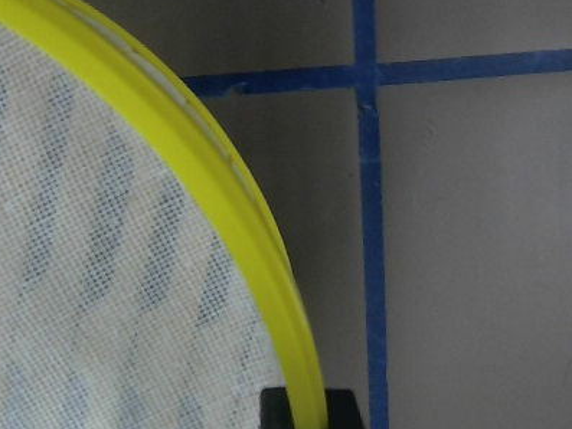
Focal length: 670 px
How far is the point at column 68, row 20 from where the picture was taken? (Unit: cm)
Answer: 9.9 centimeters from the camera.
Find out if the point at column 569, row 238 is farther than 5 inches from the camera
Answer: yes
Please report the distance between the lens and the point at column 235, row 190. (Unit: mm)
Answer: Estimated at 107 millimeters.
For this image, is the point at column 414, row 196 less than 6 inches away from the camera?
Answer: no
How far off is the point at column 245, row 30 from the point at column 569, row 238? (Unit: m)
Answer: roughly 0.184 meters
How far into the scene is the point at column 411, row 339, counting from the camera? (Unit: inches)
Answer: 13.1 inches from the camera.
